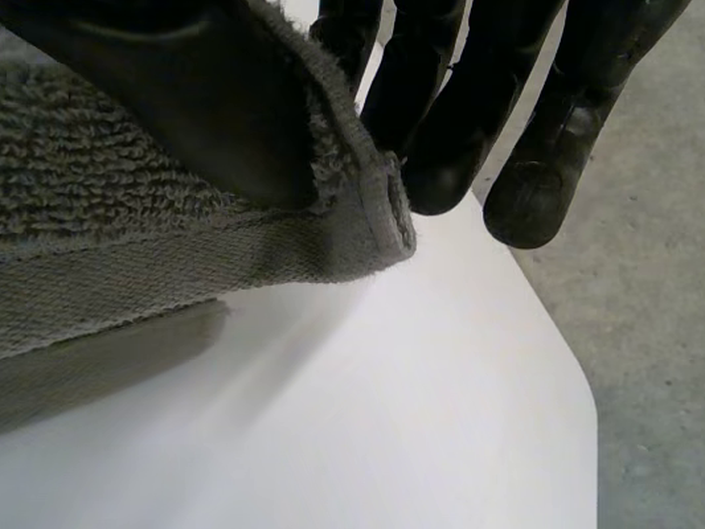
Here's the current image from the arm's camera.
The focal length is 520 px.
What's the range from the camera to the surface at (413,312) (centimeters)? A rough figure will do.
31 cm
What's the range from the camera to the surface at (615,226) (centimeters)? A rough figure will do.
48 cm
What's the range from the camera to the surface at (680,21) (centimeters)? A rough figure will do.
40 cm
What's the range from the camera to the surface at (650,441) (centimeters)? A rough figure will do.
54 cm
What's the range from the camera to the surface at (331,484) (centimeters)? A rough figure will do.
20 cm
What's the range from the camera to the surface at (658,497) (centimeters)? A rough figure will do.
56 cm
